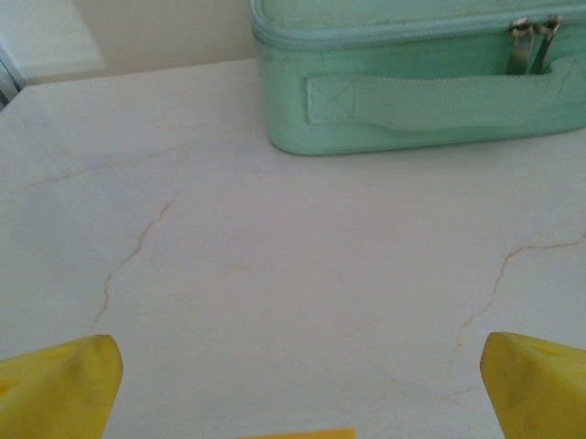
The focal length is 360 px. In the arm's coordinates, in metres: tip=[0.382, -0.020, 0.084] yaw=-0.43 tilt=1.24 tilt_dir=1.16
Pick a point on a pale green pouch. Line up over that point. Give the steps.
Pale green pouch: at (363, 75)
Where the gripper would land: (312, 431)
Gap right in the image ≈ 0.041 m
Gap up in the image ≈ 0.177 m
Image right, in the arm's axes = (cos(yaw), sin(yaw)) = (cos(-0.43), sin(-0.43)) = (0.909, -0.417)
Image up, in the arm's axes = (-sin(yaw), cos(yaw)) = (0.417, 0.909)
Move = gap right × image right + gap up × image up = 0.041 × (0.909, -0.417) + 0.177 × (0.417, 0.909) = (0.111, 0.144) m
Target = tip + move = (0.382, -0.020) + (0.111, 0.144) = (0.493, 0.124) m
Length of the move = √(0.111² + 0.144²) = 0.182 m
Lined up before the move (within 0.02 m)? 0.182 ≥ 0.02, so no
